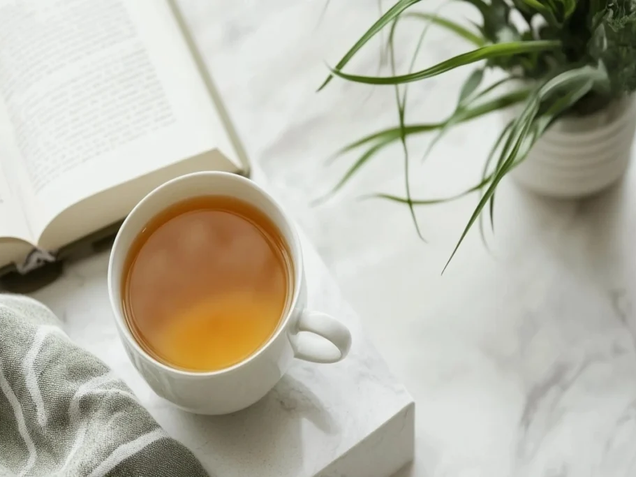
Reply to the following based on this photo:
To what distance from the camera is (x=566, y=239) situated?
66 cm

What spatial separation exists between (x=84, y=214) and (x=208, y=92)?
0.47 ft

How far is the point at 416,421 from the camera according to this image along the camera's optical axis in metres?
0.61

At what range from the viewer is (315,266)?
1.82 ft

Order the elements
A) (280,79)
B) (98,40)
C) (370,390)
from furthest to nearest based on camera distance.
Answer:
(280,79)
(98,40)
(370,390)

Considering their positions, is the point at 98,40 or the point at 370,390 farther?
the point at 98,40

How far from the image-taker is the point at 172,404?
516 millimetres

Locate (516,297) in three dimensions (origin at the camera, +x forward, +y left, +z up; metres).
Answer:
(0.65, -0.17, -0.05)

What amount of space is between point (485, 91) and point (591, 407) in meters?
0.27

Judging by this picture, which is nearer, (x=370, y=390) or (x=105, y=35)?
(x=370, y=390)

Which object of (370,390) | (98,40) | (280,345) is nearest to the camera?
(280,345)

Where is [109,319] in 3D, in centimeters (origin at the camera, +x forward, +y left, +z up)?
(57, 16, -6)

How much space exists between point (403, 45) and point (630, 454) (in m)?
0.44

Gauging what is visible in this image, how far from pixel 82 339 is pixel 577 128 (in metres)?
0.41

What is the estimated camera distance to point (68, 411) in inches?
18.1

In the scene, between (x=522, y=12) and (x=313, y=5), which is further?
(x=313, y=5)

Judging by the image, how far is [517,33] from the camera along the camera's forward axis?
57 centimetres

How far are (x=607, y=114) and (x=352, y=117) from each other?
249 mm

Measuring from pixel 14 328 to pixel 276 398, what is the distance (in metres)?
0.18

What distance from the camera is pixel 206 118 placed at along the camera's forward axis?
23.8 inches

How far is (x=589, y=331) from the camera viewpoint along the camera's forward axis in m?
0.63

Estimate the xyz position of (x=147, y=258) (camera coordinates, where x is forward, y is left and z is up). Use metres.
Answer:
(0.48, 0.11, -0.01)

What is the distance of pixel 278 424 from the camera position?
19.8 inches
